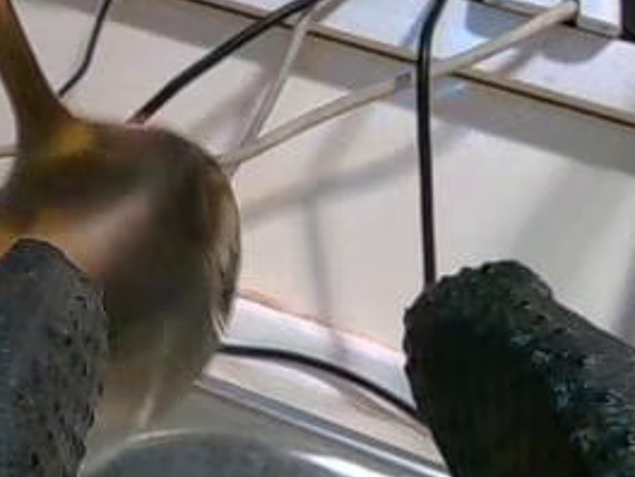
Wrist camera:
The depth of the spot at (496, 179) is 0.576 meters.
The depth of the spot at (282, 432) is 0.492 meters.
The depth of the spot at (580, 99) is 0.541 meters.
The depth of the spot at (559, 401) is 0.078 meters.
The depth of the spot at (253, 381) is 0.556 meters.
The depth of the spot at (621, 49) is 0.533 meters.
